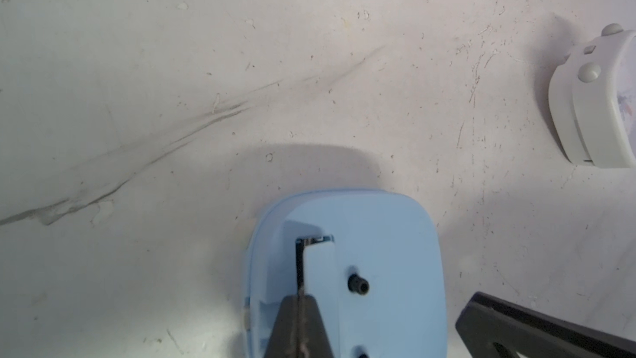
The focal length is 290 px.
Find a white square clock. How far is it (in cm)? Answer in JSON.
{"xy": [603, 99], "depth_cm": 21.1}
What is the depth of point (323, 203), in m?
0.119
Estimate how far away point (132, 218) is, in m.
0.127
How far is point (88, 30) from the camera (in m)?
0.129
